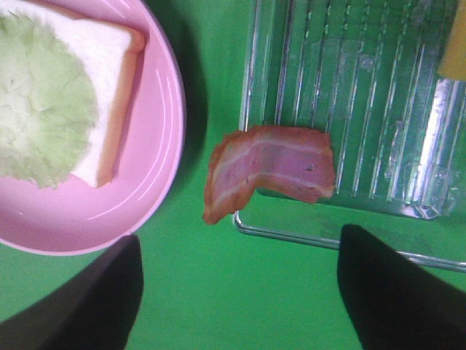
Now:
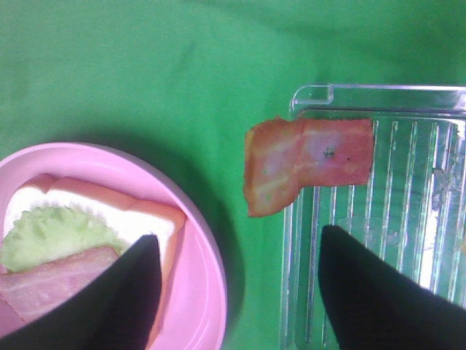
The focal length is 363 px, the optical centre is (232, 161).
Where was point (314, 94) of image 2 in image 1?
out of view
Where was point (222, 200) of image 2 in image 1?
[187, 25]
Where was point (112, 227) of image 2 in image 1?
[61, 37]
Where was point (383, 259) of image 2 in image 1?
[355, 86]
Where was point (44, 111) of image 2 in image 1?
out of view
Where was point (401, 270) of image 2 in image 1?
[374, 99]
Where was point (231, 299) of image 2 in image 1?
[193, 142]
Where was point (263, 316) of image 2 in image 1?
hidden
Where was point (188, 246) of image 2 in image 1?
[148, 77]
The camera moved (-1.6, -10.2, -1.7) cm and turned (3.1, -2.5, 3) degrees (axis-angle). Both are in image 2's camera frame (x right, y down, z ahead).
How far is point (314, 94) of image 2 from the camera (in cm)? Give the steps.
Same point in image 1: out of view, so can't triangulate
Depth by eye ~ 23.2 cm
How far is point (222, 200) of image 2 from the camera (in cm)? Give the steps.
Same point in image 1: (187, 25)
Lens distortion: small
Without the rotation = (187, 25) rotated by (-3.1, 2.5, -3) degrees = (197, 50)
Disparity in y = 50 - 200 = -150 px
Pixels from centre = 50 - 161 = -111 px
Depth = (focal length * move down - pixels from centre * move ahead) / disparity = (363 * (-10.2) - (-111) * (-1.7)) / (-150) = (-3702.6 - 188.7) / (-150) = -3891.3 / (-150) = 25.9 cm
